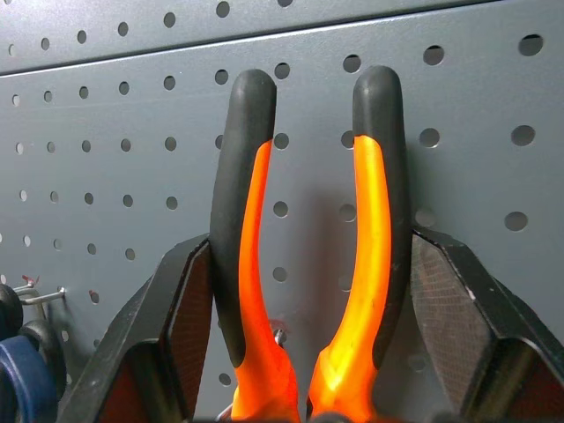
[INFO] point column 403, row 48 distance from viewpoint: 4.4in
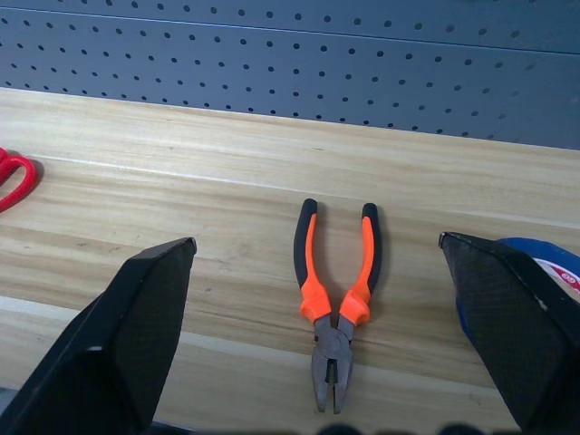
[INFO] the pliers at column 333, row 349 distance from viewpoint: 8.2in
